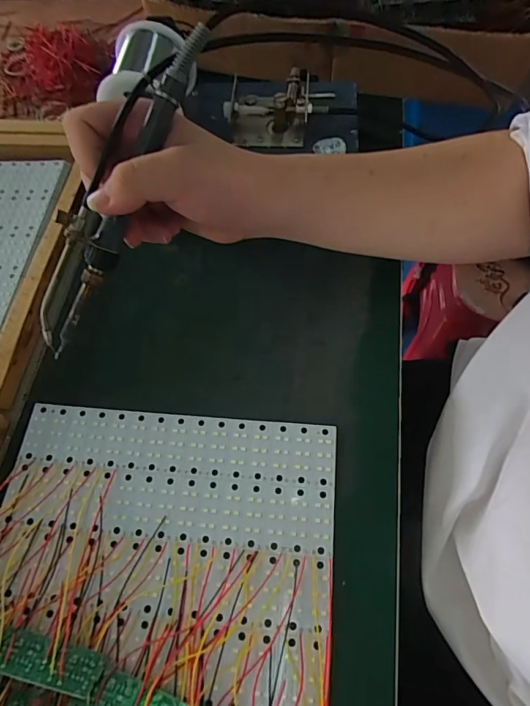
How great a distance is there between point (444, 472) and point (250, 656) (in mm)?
192

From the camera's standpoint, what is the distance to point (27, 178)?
0.447m

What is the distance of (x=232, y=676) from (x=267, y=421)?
0.541 feet

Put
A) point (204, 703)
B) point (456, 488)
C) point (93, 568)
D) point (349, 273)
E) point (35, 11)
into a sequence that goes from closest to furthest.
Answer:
point (204, 703) → point (93, 568) → point (456, 488) → point (349, 273) → point (35, 11)

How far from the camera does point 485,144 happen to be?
35.0 cm

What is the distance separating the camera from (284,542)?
31.3cm

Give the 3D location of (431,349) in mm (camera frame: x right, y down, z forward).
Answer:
(290, -7, 785)

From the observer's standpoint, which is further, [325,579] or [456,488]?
[456,488]

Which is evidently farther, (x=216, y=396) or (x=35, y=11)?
(x=35, y=11)

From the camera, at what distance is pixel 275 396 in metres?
0.360

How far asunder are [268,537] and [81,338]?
0.223 meters

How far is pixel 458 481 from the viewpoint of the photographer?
0.340 m

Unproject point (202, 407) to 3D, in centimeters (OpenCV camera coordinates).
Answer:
(-4.9, 4.3, 35.9)

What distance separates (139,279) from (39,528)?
0.706 ft

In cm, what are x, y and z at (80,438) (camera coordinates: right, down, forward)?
(-14.3, 6.6, 34.9)

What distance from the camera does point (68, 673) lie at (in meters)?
0.264

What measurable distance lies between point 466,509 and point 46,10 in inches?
30.35

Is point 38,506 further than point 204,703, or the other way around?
point 38,506

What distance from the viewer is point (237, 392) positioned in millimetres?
364

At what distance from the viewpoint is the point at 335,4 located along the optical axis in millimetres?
489

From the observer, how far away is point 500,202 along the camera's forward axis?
336 mm

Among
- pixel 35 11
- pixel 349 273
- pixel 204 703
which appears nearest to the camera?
pixel 204 703

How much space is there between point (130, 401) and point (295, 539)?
0.165 m
